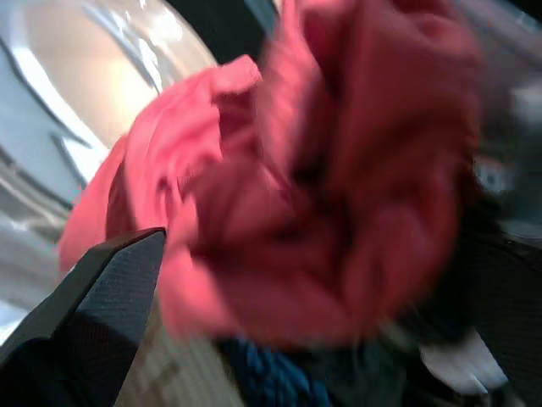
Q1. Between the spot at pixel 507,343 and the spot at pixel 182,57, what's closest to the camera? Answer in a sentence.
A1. Of the spot at pixel 507,343 and the spot at pixel 182,57, the camera is closer to the spot at pixel 507,343.

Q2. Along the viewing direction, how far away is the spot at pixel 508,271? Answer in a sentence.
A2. The camera is separated from the spot at pixel 508,271 by 79 mm.

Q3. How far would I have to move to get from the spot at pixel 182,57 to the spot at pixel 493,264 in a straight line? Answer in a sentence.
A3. The Euclidean distance from the spot at pixel 182,57 to the spot at pixel 493,264 measures 263 mm.

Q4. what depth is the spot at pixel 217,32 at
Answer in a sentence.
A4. Measured from the camera, the spot at pixel 217,32 is 251 mm away.

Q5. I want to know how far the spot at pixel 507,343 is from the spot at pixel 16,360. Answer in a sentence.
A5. The estimated distance from the spot at pixel 16,360 to the spot at pixel 507,343 is 101 mm.

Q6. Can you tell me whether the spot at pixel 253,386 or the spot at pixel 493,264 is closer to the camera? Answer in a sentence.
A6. From the camera's viewpoint, the closer of the spot at pixel 253,386 and the spot at pixel 493,264 is the spot at pixel 493,264.

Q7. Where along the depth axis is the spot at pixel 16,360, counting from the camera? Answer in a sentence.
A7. The spot at pixel 16,360 is at a depth of 54 mm.

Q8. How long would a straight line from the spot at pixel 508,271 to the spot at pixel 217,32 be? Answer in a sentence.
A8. A string stretched from the spot at pixel 508,271 to the spot at pixel 217,32 would measure 247 mm.

